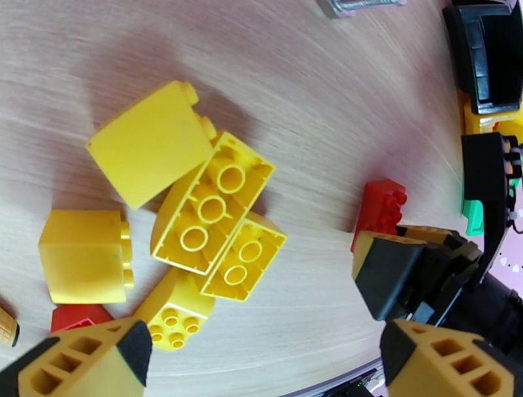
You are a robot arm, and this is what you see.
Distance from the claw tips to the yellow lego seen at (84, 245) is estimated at 3.1 in.
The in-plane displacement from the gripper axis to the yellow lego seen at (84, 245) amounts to 2.8 in left and 1.2 in up.
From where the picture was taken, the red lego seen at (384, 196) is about 7.3 in away.
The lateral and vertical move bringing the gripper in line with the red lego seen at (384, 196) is 3.4 in right and 0.2 in up.
